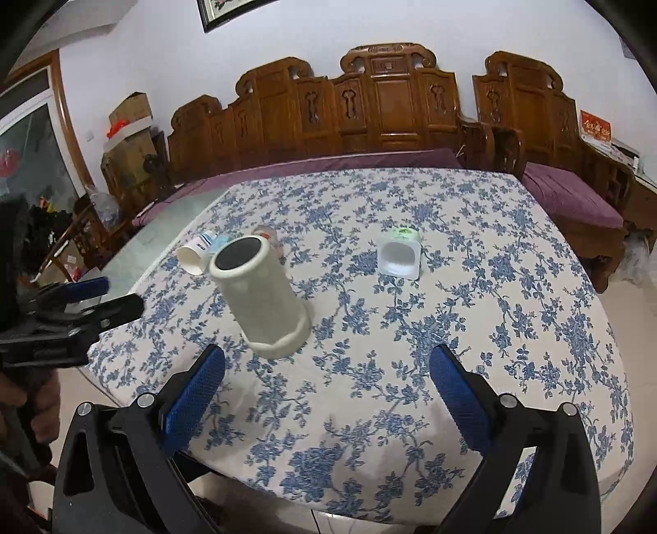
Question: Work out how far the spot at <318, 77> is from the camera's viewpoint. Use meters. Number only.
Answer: 1.116

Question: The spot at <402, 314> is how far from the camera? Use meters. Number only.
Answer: 0.317

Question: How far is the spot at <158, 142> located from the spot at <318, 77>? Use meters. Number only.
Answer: 1.547

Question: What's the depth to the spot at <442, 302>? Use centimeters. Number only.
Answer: 31.6

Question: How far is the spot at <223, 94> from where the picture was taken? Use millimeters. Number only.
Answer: 1319

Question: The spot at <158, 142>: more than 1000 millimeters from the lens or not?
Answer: Yes

